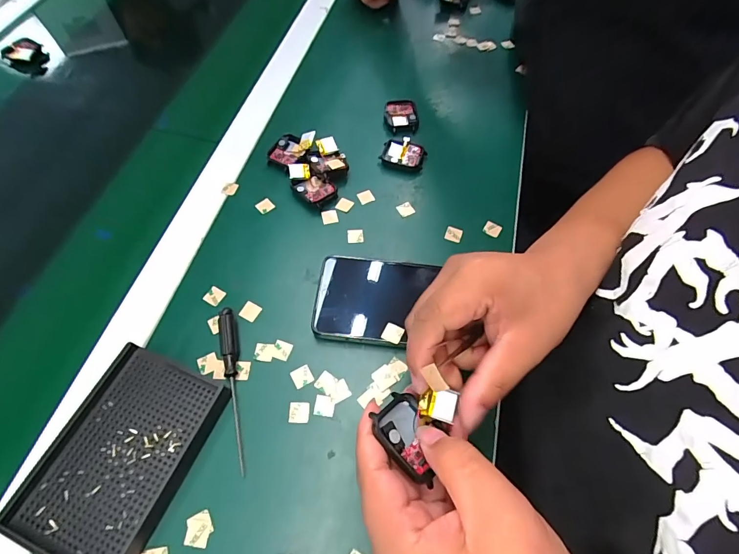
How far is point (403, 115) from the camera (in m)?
0.454
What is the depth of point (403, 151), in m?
0.423
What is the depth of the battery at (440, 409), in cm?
23.0
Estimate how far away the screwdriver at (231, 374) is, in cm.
31.3
